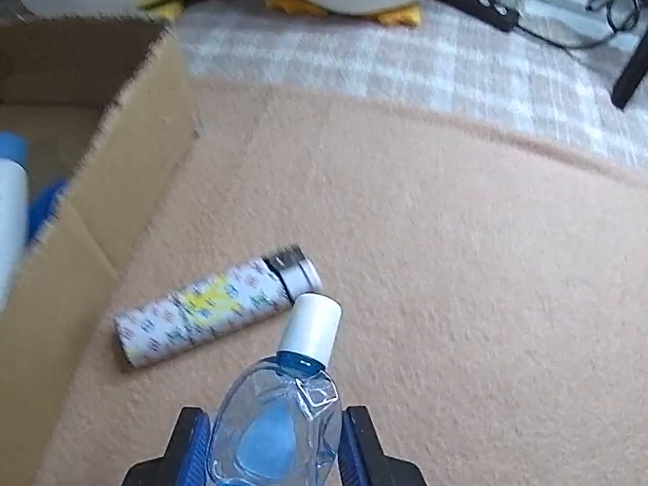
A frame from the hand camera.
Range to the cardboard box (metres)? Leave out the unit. 0.252
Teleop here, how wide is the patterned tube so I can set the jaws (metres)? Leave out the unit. 0.024
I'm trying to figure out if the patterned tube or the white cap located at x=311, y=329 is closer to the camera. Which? white cap
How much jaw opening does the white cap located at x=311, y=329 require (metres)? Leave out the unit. 0.014
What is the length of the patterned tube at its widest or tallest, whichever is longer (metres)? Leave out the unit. 0.081
